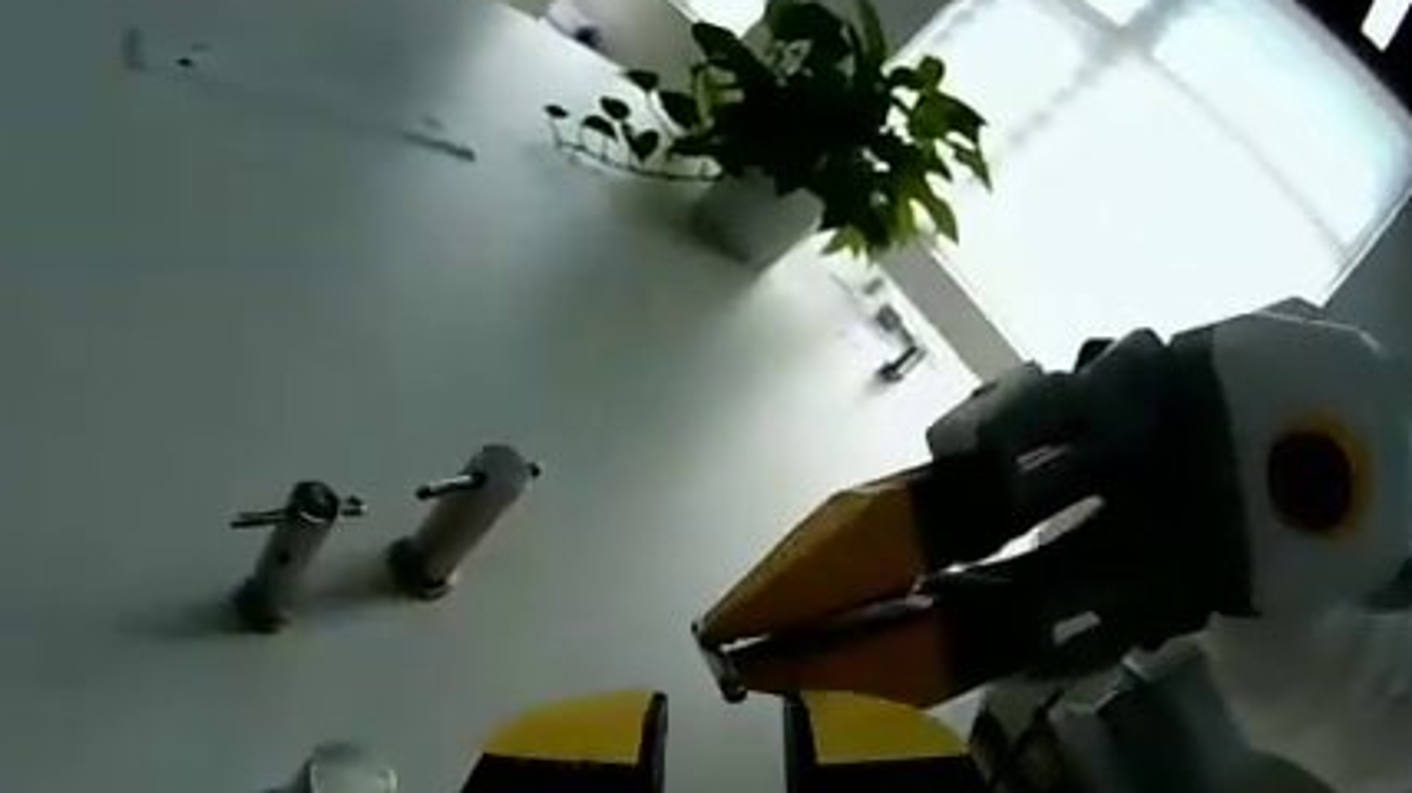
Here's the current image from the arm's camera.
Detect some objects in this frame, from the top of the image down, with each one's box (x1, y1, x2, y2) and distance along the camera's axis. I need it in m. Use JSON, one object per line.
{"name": "metal pepper grinder", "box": [387, 443, 542, 601], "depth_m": 0.212}
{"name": "metal pepper grinder", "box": [231, 479, 364, 631], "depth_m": 0.166}

